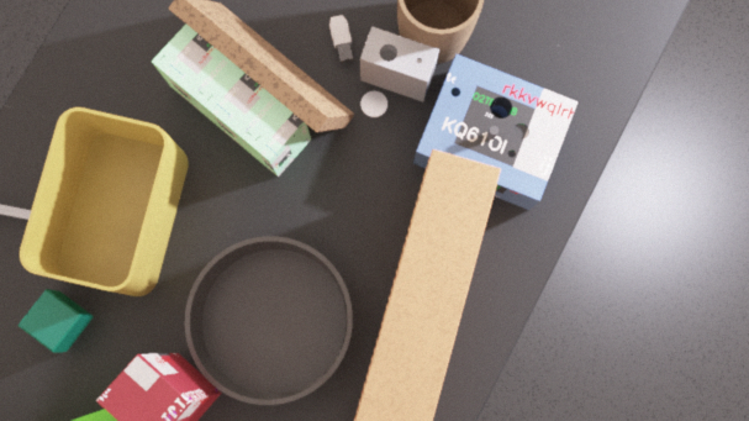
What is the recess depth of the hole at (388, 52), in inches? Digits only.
0.6

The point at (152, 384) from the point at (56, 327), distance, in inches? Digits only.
6.2

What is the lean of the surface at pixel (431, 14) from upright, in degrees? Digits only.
90

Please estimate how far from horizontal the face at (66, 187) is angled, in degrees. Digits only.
90

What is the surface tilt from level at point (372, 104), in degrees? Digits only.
0

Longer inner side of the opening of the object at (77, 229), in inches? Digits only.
5.2

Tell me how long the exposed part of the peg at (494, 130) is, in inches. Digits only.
0.8

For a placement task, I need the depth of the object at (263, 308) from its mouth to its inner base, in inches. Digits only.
1.8

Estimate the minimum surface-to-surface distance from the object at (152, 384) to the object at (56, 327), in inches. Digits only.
3.0

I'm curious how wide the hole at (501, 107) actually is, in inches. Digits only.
0.8

